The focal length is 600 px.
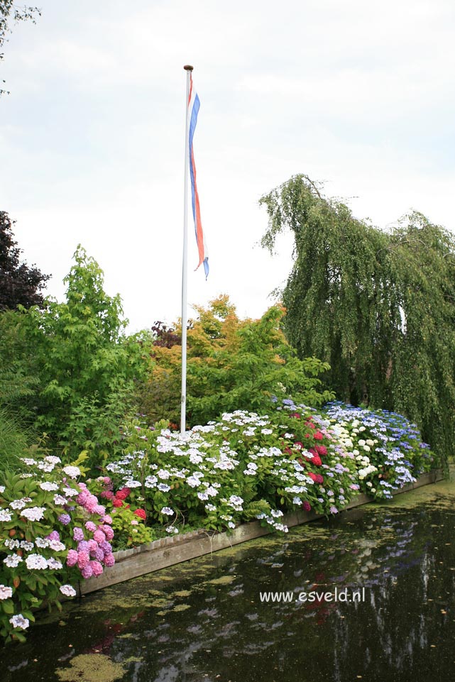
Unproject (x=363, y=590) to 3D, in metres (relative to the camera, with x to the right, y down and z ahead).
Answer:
(1.11, 2.05, 4.95)

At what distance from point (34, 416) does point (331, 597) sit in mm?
4035

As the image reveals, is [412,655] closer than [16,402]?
Yes

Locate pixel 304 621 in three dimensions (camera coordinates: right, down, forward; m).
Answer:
(0.55, 1.99, 4.29)

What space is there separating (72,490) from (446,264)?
9704 millimetres

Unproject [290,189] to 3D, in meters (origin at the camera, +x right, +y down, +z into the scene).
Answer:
(1.26, -3.03, 12.02)

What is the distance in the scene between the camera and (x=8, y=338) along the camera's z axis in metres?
7.80

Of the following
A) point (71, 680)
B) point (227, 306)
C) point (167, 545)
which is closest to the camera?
point (71, 680)

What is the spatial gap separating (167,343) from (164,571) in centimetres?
760

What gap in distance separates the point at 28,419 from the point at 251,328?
11.2ft

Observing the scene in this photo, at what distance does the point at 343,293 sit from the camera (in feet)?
36.9

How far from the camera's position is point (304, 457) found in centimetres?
760

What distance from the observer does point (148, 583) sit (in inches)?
199

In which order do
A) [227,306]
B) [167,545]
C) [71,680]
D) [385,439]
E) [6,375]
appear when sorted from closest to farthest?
[71,680]
[167,545]
[6,375]
[385,439]
[227,306]

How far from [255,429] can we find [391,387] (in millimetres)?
4733

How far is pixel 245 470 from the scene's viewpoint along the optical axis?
678 cm

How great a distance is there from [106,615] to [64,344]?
3.53 meters

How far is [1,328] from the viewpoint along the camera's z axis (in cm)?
792

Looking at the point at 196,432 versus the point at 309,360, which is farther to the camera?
the point at 309,360

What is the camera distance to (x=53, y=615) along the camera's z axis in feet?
14.3

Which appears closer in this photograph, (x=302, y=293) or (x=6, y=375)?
(x=6, y=375)

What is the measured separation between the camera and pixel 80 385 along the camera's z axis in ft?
23.2

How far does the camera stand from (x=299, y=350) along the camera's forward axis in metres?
11.7
